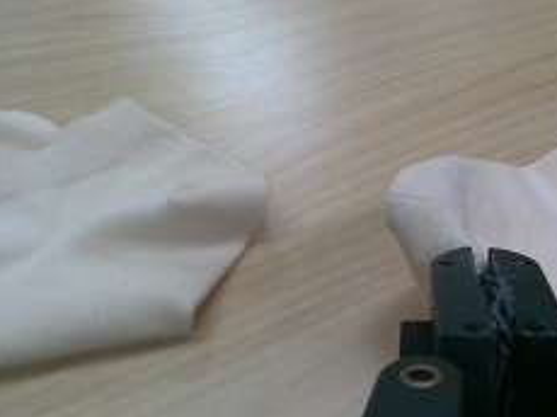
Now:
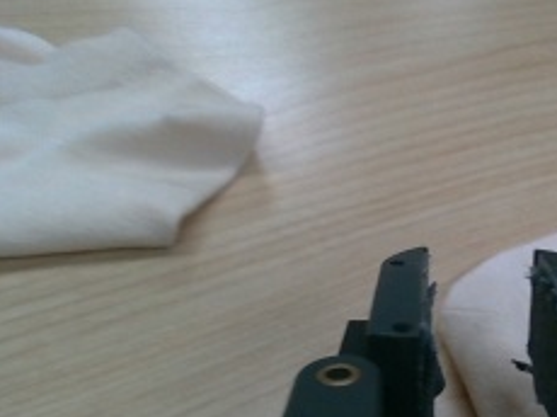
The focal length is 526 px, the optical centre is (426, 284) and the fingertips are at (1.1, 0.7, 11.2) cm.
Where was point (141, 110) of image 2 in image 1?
[146, 189]
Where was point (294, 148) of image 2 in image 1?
[303, 209]
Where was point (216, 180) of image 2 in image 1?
[227, 257]
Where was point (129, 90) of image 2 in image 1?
[133, 165]
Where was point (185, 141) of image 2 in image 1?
[192, 221]
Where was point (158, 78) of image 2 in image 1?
[161, 149]
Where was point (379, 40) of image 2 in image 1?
[381, 72]
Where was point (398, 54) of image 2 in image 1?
[402, 87]
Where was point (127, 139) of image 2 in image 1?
[134, 226]
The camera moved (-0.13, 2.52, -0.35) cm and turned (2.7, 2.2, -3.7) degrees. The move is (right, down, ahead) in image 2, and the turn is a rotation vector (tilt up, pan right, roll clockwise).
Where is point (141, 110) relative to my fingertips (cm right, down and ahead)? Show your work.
Match in image 1: (146, 189)
Lens distortion: small
With the camera's turn undone = (146, 189) rotated by (-2.7, -2.2, 3.7) degrees = (128, 194)
Shift in y = 194 - 110 = 84 px
Pixels from centre = 194 - 284 = -90 px
Depth = (focal length · move down - pixels from centre · move ahead) / shift = (526 · 2.52 - (-90) · (-0.35)) / 84 = (1325.52 - 31.5) / 84 = 1294.02 / 84 = 15.4 cm
Right of the camera = (x - centre x) · depth / focal length = (141 - 426) · 15.4 / 526 = -8.3 cm
Down from the camera = (y - centre y) · depth / focal length = (110 - 284) · 15.4 / 526 = -5.1 cm
Offset = (right, down, depth) - fingertips = (-8.3, -5.1, 15.4) - (1.1, 0.7, 11.2) = (-9.4, -5.8, 4.2) cm
Between the fingers? no
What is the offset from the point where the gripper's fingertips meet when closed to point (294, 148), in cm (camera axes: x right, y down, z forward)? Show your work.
Match in image 1: (303, 209)
Lens distortion: small
With the camera's turn undone = (303, 209) rotated by (-2.7, -2.2, 3.7) degrees = (287, 225)
Shift in y = 225 - 148 = 77 px
Pixels from centre = 225 - 284 = -59 px
Depth = (focal length · move down - pixels from centre · move ahead) / shift = (526 · 2.52 - (-59) · (-0.35)) / 77 = (1325.52 - 20.65) / 77 = 1304.87 / 77 = 16.9 cm
Right of the camera = (x - centre x) · depth / focal length = (294 - 426) · 16.9 / 526 = -4.2 cm
Down from the camera = (y - centre y) · depth / focal length = (148 - 284) · 16.9 / 526 = -4.4 cm
Offset = (right, down, depth) - fingertips = (-4.2, -4.4, 16.9) - (1.1, 0.7, 11.2) = (-5.3, -5.1, 5.7) cm
Between the fingers? no
